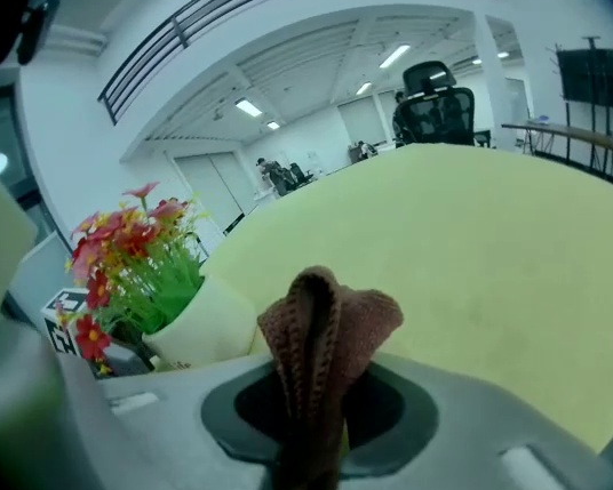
(1) Any idea how far the surface at (184, 125) is from the surface at (188, 127)? Use cm. No need to be exact. Format: JSON
Solution: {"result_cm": 19}
(2) Any idea how far the surface at (199, 154) is from the surface at (205, 179)? Use cm. No need to be exact. Format: JSON
Solution: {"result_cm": 74}
(3) Any idea how far the surface at (299, 177) is from the surface at (172, 192)? Use cm. No need to be exact. Format: JSON
Solution: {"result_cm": 475}
(4) is the surface at (184, 125) behind the surface at (205, 179) depth-wise
Format: JSON
Solution: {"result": false}
(5) With the surface at (188, 127) as zero, what's the depth of the surface at (211, 143)? Use cm. No need to be exact. Format: JSON
Solution: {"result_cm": 146}
(6) How far is the surface at (299, 177) from me, looking through this camera? Use cm. No need to be exact. Format: JSON
Solution: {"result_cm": 666}
